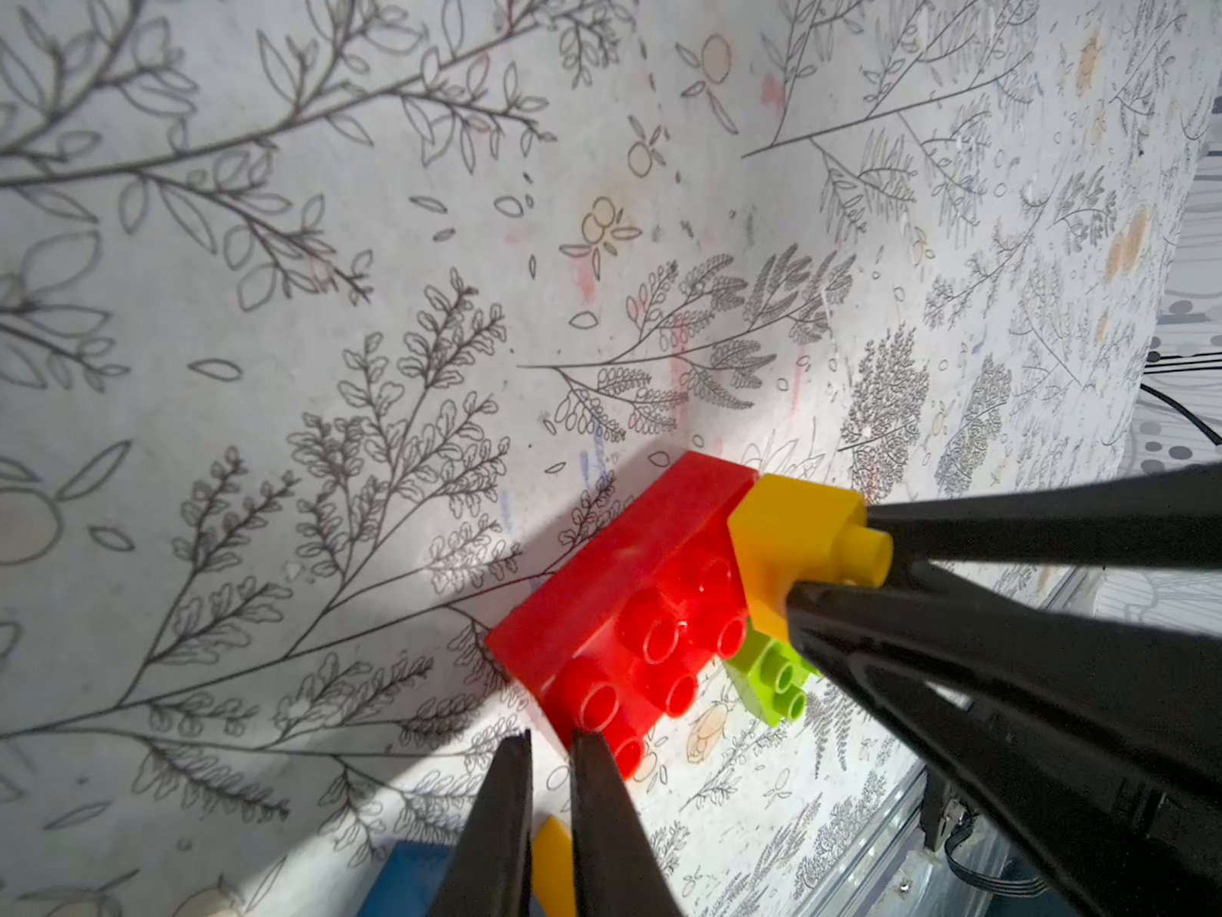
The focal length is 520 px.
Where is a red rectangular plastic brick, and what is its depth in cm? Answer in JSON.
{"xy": [612, 638], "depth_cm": 9.5}
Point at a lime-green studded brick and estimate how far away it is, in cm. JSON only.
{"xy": [771, 673], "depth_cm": 14.6}
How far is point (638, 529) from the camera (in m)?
0.11
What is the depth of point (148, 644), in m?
0.07
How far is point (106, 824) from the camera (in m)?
0.07
